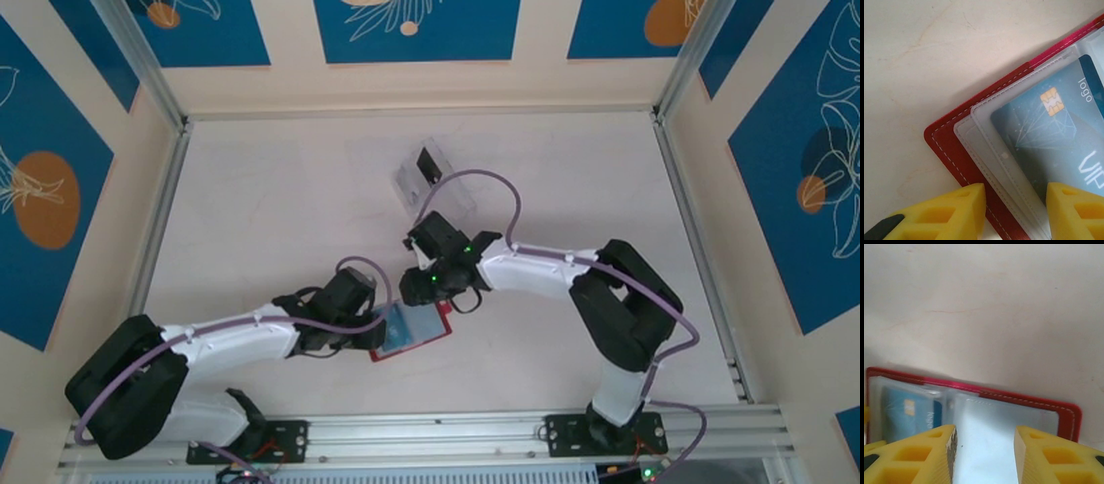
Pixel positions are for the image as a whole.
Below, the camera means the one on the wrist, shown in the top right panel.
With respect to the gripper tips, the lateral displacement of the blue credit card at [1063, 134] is 22 mm right.
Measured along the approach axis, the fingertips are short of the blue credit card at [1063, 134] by 10 mm.
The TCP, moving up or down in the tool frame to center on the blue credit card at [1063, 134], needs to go 25 mm up.
